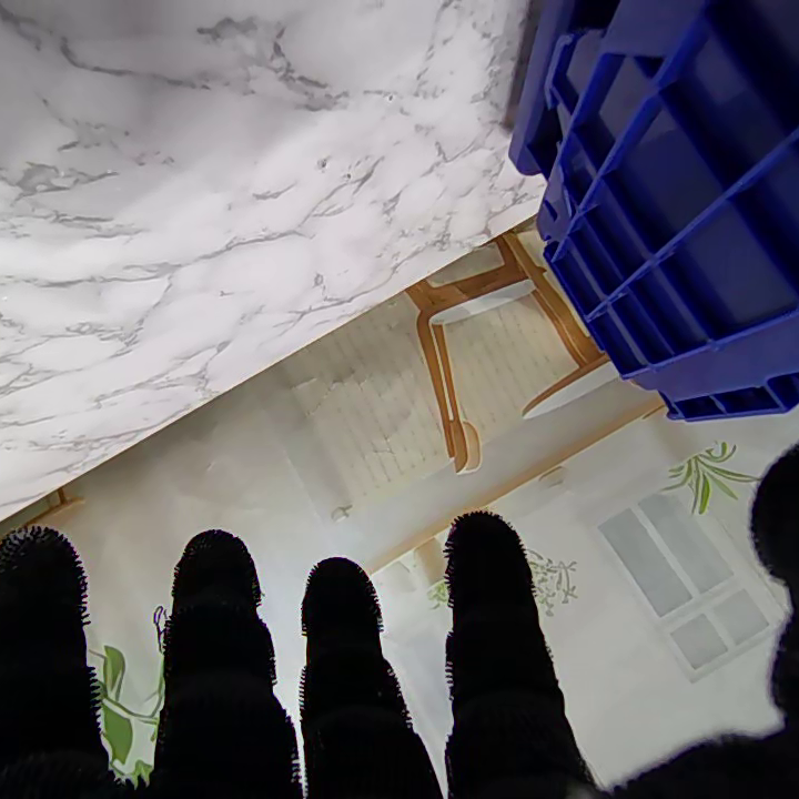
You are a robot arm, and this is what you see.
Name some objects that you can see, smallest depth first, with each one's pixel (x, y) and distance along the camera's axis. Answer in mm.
green plant: [119, 721]; 470 mm
green plant: [554, 585]; 561 mm
green plant: [703, 473]; 581 mm
wooden chair: [518, 275]; 618 mm

